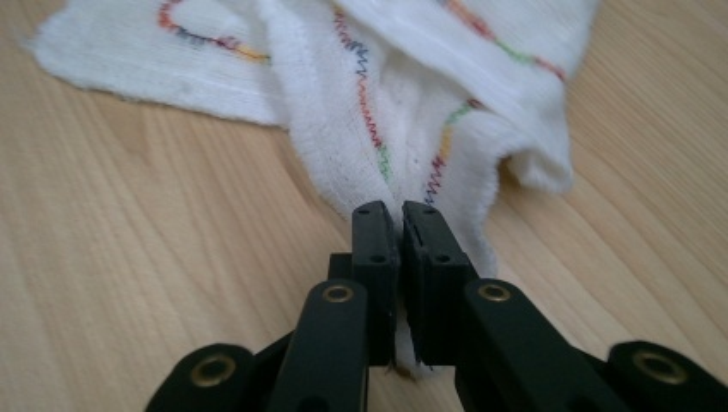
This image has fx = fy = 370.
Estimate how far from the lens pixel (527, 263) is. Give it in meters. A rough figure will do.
0.12 m

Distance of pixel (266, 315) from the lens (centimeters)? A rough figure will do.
10 cm

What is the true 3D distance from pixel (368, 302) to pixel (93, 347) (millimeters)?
77 mm

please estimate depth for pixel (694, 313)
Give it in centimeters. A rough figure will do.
12 cm

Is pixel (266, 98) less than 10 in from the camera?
yes

